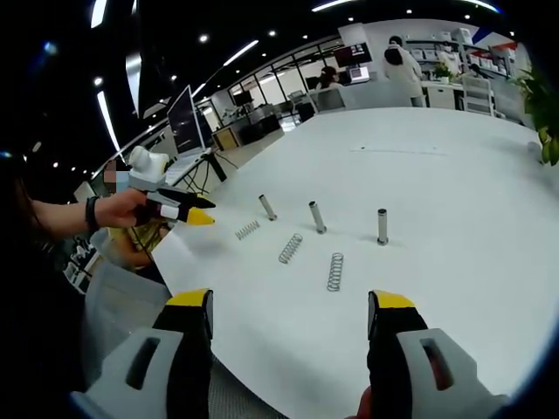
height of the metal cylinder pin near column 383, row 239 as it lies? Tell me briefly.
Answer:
It stands 5.7 centimetres high.
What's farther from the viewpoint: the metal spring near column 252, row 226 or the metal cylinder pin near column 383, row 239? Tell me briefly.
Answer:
the metal spring
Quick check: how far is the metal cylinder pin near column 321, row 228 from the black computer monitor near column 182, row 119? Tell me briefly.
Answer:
Best guess: 62.7 centimetres.
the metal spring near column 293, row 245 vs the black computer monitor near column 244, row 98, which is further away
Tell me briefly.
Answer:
The black computer monitor, it's more distant.
